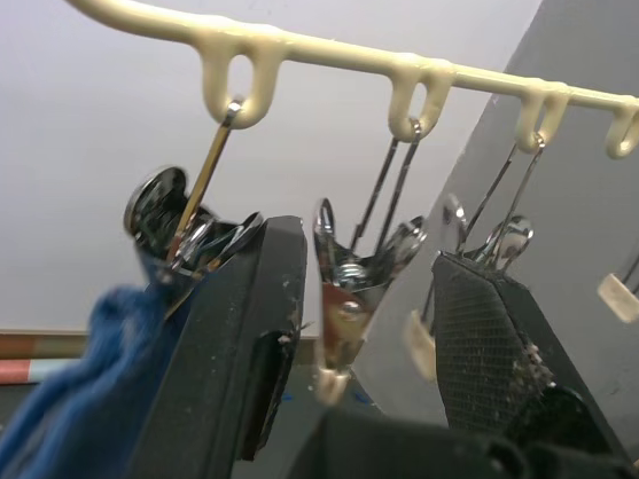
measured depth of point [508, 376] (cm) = 6.8
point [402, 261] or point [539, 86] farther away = point [539, 86]
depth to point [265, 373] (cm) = 6.8
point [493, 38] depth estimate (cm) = 84.4
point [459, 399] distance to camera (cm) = 7.9
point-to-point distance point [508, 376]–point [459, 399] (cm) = 1.3
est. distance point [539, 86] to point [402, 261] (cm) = 9.0
